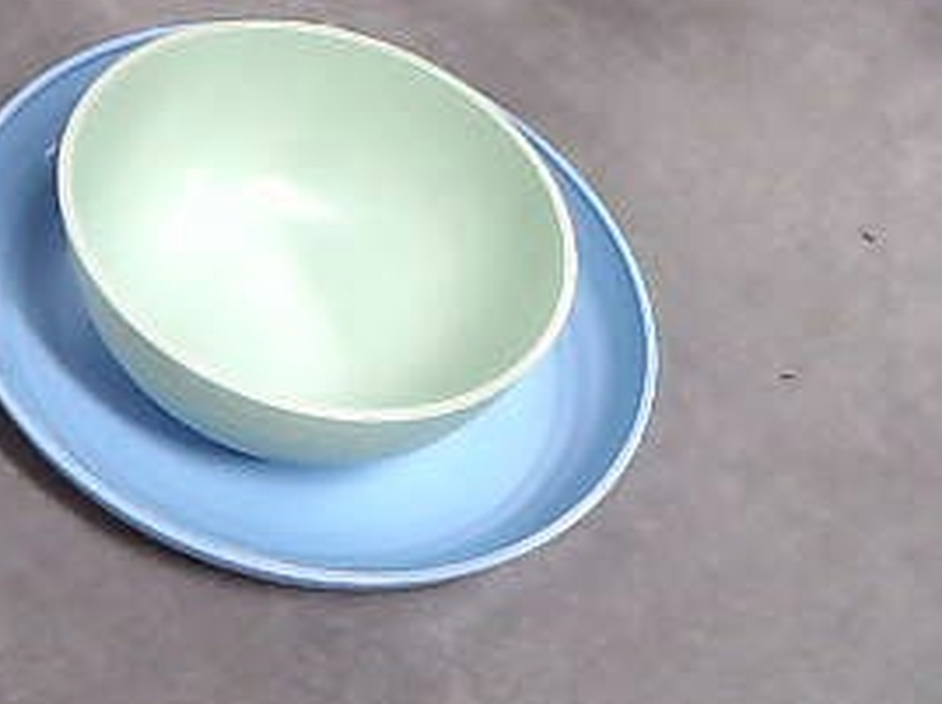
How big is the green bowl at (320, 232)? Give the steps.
Real span ≈ 13.3 cm
Edge pixels: (162, 37), (454, 427)
Span in the image = √((454 - 162)² + (427 - 37)²) = 487 px
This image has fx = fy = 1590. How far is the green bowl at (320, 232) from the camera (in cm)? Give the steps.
Depth = focal length × real span / span in the image = 1590 × 13.3 / 487 = 43.4 cm
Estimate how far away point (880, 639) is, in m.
0.455
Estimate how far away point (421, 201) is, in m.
0.467
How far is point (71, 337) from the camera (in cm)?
42.9
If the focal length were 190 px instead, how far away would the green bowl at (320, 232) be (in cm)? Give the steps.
Depth = focal length × real span / span in the image = 190 × 13.3 / 487 = 5.2 cm
